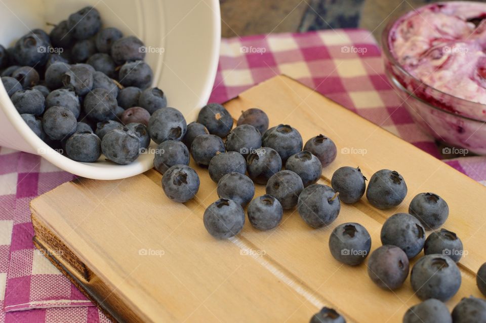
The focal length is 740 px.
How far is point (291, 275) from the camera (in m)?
0.251
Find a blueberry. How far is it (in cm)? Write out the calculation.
Location: (435, 277)
Opposite edges: (410, 275), (460, 279)
Apparent size = sqrt((460 - 410)^2 + (279 - 275)^2) = 50 px
True size ≈ 1.6 cm
Distance = focal length * true size / apparent size = 740 * 1.6 / 50 = 23.7 cm
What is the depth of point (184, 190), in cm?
27.2
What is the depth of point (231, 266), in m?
0.253
